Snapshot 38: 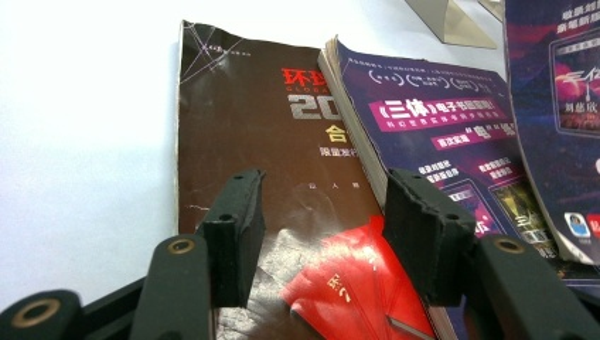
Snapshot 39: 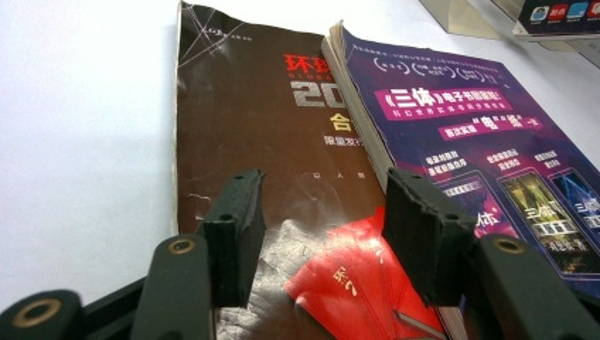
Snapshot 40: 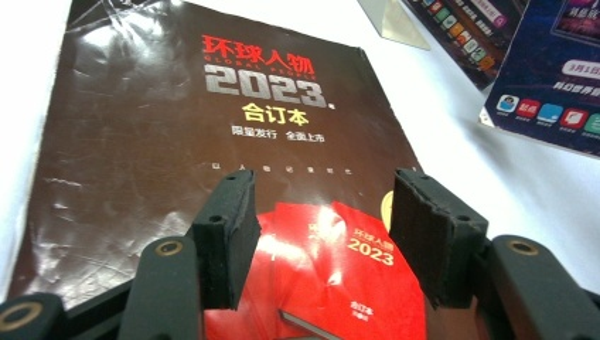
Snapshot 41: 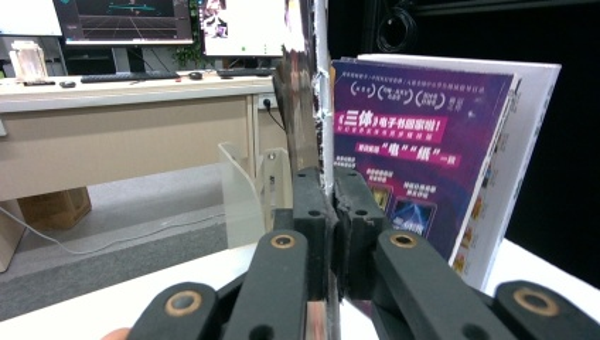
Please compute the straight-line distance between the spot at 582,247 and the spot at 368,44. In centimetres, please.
106.7
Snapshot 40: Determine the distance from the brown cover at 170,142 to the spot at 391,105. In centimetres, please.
17.6
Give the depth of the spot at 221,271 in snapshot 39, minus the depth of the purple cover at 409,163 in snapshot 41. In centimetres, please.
-22.7
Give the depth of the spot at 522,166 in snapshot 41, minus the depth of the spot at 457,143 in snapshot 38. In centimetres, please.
8.7
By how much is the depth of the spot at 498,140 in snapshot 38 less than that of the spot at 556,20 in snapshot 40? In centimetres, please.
3.5
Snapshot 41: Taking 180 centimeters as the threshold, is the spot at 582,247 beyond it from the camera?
No.
